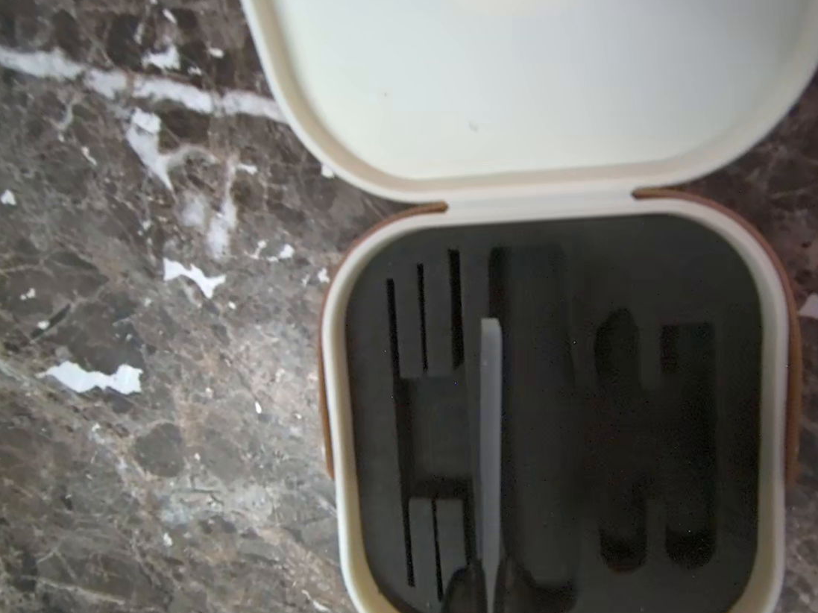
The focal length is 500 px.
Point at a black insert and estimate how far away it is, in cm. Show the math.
Pixel: (625, 306)
Edges: (355, 437), (758, 422)
Apparent size = √((758 − 355)² + (437 − 422)²) = 403 px
True size ≈ 9.7 cm
Distance from the camera = focal length × true size / apparent size = 500 × 9.7 / 403 = 12.0 cm
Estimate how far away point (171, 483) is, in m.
0.153
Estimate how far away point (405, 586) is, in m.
0.132
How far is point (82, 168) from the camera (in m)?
0.144
